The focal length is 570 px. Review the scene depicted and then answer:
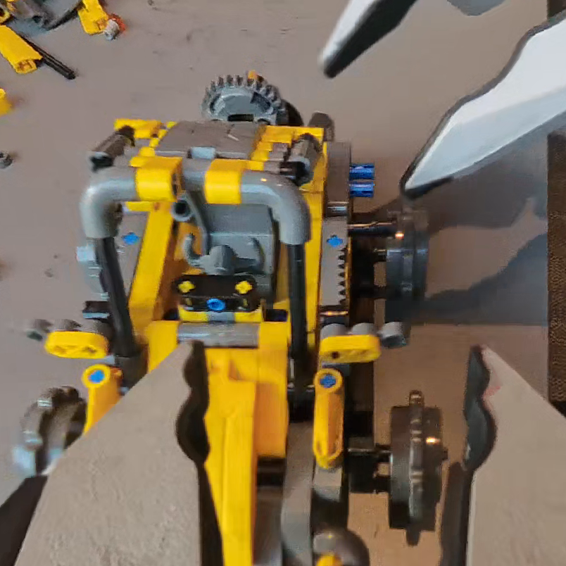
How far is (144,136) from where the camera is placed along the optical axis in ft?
0.559

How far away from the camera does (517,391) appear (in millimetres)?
105

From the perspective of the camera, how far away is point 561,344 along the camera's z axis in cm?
93.9

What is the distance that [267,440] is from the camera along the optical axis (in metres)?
0.150

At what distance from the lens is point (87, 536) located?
7.7cm

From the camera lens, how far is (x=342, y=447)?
0.491ft
